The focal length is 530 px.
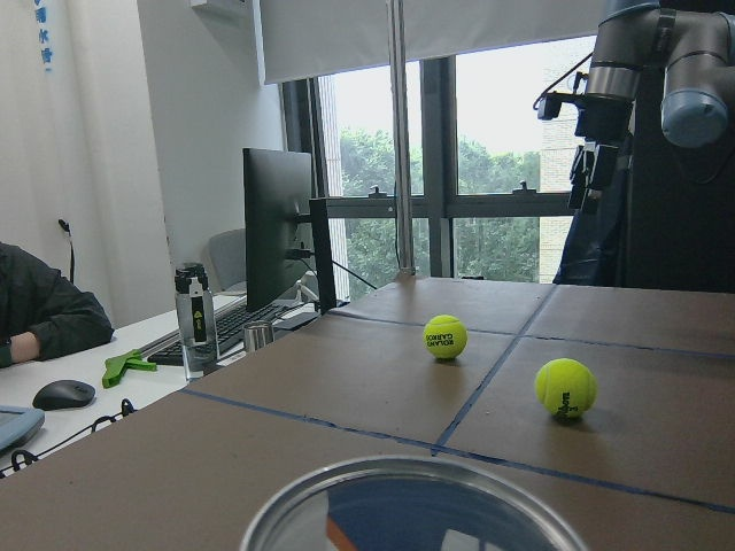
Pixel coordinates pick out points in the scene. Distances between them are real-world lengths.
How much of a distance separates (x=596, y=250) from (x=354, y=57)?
1.47 meters

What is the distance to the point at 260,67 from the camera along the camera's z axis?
9.214ft

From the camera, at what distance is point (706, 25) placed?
0.69 metres

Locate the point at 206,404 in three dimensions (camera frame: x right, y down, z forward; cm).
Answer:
(-21.8, 17.0, 71.9)

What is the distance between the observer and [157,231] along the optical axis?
2.29 m

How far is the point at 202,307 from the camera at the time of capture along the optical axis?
3.313 feet

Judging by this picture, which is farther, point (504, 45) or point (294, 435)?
point (504, 45)

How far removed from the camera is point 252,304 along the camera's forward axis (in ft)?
3.42

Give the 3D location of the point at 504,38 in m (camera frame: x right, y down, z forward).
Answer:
(0.600, -1.055, 2.343)

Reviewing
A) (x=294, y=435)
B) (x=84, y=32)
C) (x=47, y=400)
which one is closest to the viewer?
(x=294, y=435)

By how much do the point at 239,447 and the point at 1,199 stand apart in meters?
2.35

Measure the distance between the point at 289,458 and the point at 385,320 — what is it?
0.50m

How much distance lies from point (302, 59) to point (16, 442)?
2.39 metres

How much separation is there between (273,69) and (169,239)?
1144mm

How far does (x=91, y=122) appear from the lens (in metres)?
2.32

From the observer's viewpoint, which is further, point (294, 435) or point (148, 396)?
point (148, 396)

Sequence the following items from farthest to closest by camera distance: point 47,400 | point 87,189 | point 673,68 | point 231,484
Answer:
point 87,189
point 47,400
point 673,68
point 231,484

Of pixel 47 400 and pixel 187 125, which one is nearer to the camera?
pixel 47 400

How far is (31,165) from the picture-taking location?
2.44 metres

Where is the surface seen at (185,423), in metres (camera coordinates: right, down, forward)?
(-0.229, 0.181, 0.669)

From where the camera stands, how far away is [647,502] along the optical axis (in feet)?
1.53

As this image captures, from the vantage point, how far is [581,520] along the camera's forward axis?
0.45 m

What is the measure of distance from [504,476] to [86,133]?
2432mm
